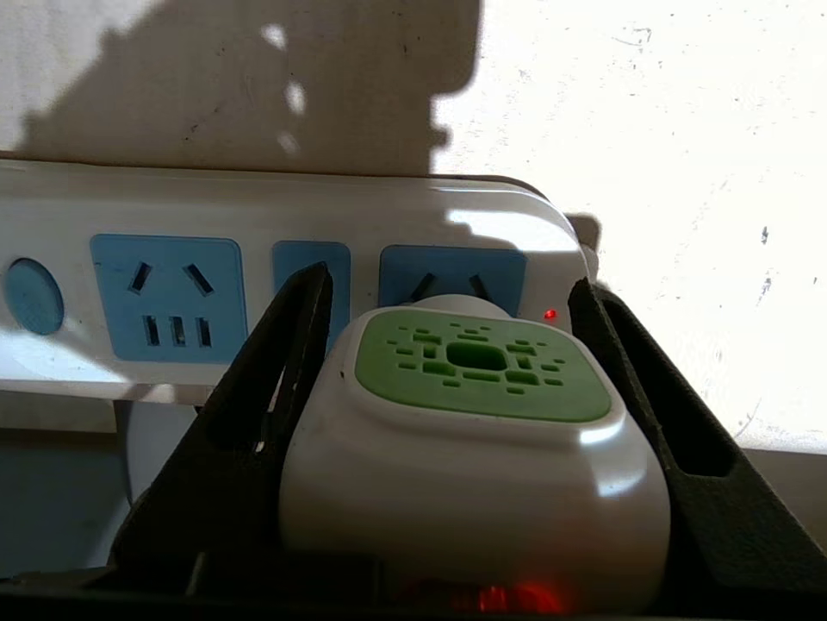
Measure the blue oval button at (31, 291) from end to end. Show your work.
Actual size ≈ 2.0 cm
Edges: (20, 258), (45, 334)
Size in pixels = √((45 - 20)² + (334 - 258)²) = 80 px
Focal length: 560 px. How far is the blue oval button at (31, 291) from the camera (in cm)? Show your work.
Depth = focal length × actual size / size in pixels = 560 × 2.0 / 80 = 14.0 cm
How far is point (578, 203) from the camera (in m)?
0.149
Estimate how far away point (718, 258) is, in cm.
15.9
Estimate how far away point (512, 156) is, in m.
0.142
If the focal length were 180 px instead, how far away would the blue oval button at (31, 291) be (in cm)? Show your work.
Depth = focal length × actual size / size in pixels = 180 × 2.0 / 80 = 4.5 cm
